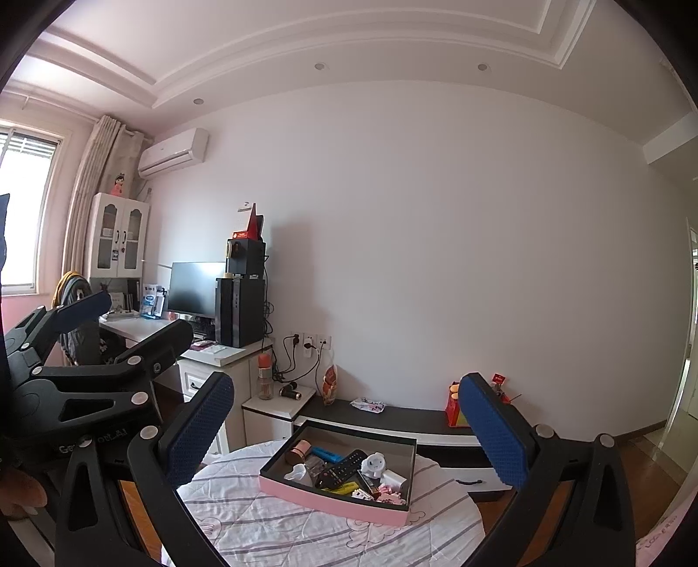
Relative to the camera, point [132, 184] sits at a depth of 1.89 m.
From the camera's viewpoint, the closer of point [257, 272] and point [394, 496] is point [394, 496].
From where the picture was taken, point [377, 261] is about 1.50 m away.
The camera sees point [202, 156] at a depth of 1.76 m.
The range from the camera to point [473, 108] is 1.31 m.
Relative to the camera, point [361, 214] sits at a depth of 1.51 m.
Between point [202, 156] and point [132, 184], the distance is 0.96 m.
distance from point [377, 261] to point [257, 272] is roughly 0.68 m
